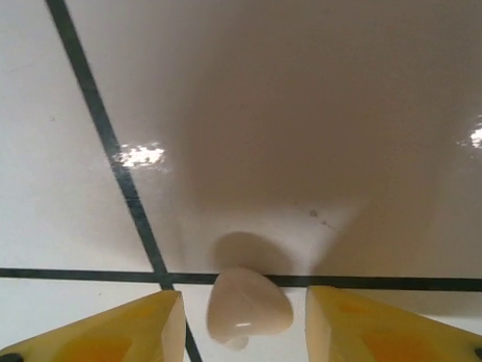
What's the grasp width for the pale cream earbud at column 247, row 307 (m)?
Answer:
0.019 m
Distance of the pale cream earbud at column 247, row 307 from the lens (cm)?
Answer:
8.9 cm
